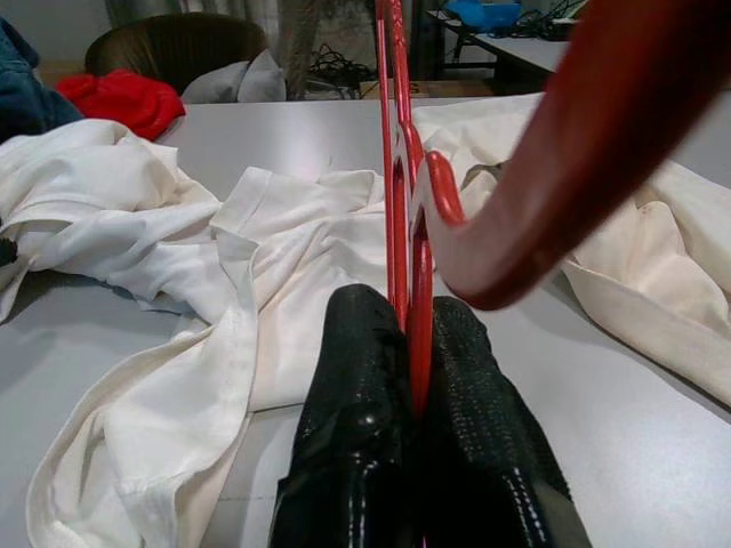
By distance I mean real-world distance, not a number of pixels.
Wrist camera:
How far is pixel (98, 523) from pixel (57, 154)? 230 mm
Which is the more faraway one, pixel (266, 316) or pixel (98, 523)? Pixel (266, 316)
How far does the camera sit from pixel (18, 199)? 267 mm
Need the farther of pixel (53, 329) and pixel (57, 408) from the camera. Pixel (53, 329)
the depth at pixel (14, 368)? 226 mm
